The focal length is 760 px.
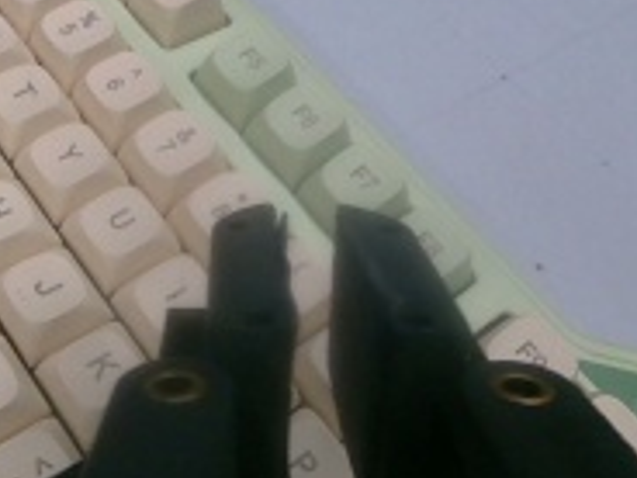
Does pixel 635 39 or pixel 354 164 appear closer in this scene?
pixel 354 164

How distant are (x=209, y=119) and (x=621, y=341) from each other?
0.12m

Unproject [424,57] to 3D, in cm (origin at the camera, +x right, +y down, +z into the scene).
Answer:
(3.3, -5.8, 24.5)

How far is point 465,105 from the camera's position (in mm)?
237

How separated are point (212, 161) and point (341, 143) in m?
0.03

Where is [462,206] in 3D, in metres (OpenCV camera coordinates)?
(0.039, -0.009, 0.213)

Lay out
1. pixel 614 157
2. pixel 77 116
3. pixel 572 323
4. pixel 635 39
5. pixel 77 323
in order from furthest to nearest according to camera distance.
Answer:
1. pixel 635 39
2. pixel 614 157
3. pixel 572 323
4. pixel 77 116
5. pixel 77 323

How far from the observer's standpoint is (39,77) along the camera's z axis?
0.510 feet

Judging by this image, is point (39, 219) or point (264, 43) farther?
point (264, 43)

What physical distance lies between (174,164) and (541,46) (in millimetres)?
163

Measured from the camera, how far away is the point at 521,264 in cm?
20.6

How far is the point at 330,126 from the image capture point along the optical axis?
0.16 meters

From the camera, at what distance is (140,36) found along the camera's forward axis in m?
0.17

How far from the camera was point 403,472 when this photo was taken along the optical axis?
0.08m

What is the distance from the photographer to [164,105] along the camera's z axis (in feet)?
0.52

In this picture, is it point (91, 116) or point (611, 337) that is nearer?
point (91, 116)

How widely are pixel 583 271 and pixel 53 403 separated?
14.6cm

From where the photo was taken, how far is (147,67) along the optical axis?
0.526 ft

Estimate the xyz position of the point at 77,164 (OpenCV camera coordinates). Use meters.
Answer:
(-0.048, -0.015, 0.146)

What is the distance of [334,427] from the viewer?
4.56 inches

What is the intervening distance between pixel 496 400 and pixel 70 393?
7.8cm

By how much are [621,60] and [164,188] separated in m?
0.19

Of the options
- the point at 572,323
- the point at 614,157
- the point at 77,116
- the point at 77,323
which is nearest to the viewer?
the point at 77,323
